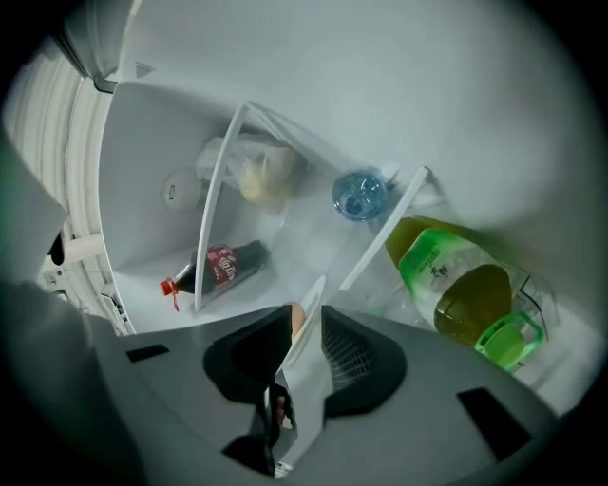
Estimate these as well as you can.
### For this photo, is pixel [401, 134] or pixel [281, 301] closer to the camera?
Pixel [401, 134]

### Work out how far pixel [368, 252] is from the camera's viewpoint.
4.7 inches

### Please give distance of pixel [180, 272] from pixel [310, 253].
13.5 inches

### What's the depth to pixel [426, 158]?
3.2 inches

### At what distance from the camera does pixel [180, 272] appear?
9.5 inches

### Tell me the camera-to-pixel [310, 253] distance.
17.3 inches

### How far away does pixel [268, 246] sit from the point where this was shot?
19.0 inches

